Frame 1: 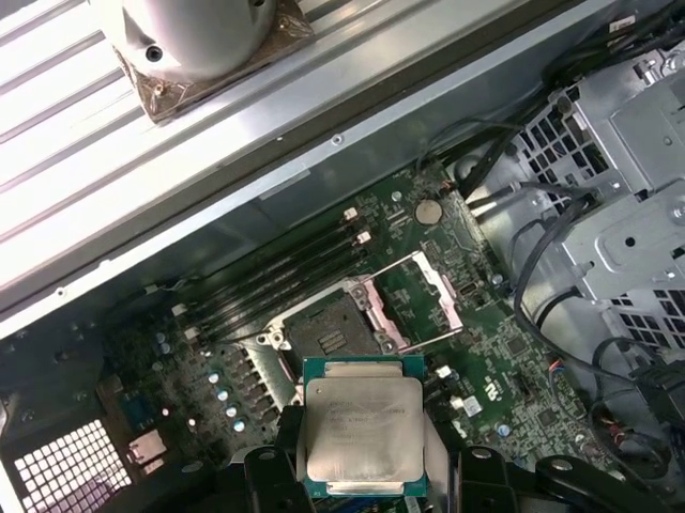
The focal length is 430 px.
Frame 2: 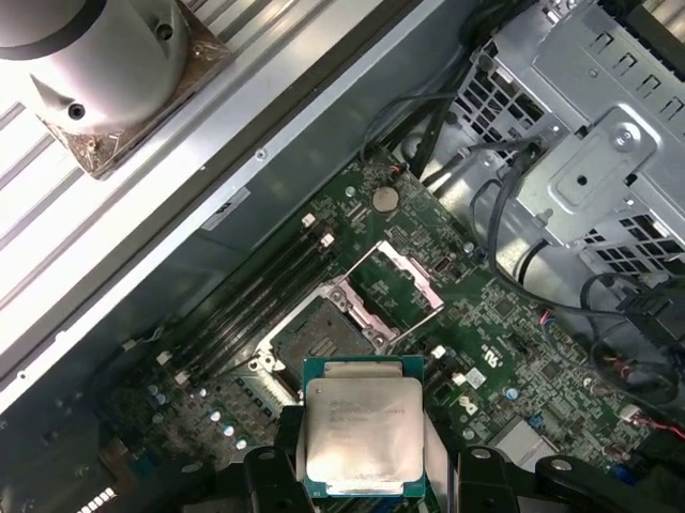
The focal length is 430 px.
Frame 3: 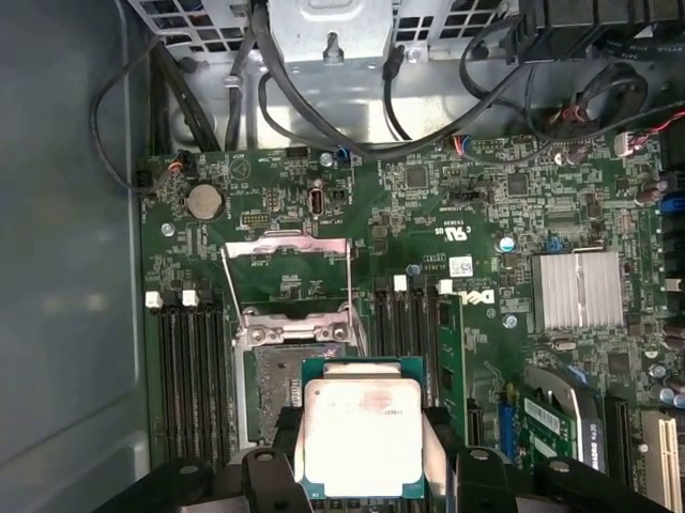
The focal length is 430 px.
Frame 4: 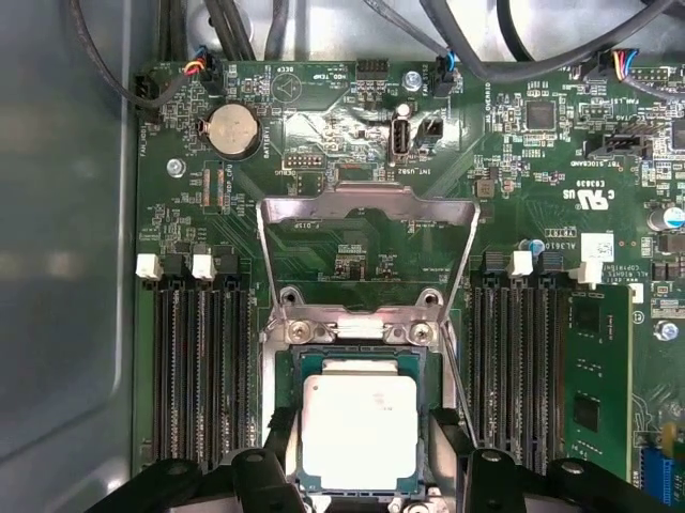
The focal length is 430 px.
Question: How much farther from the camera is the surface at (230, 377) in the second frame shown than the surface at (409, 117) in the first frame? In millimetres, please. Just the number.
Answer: 129

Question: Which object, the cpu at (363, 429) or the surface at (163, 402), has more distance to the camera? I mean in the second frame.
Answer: surface at (163, 402)

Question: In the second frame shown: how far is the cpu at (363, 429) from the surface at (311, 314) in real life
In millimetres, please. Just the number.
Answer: 173

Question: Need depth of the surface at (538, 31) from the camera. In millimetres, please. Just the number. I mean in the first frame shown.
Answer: 186

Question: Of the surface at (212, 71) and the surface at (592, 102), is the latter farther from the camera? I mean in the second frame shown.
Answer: No

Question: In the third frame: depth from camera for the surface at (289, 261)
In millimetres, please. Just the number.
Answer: 245

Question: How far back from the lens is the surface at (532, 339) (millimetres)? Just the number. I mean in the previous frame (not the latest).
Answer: 242

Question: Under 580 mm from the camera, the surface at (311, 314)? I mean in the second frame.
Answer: Yes

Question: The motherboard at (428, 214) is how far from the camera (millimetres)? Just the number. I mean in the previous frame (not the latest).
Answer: 245

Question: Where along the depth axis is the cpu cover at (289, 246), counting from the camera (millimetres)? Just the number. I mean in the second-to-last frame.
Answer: 238

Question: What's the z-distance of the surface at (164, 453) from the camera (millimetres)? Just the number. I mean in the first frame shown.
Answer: 300

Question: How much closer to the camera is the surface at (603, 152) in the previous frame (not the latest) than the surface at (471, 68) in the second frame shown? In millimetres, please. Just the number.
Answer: 37

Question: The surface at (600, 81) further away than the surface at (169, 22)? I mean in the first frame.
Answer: No

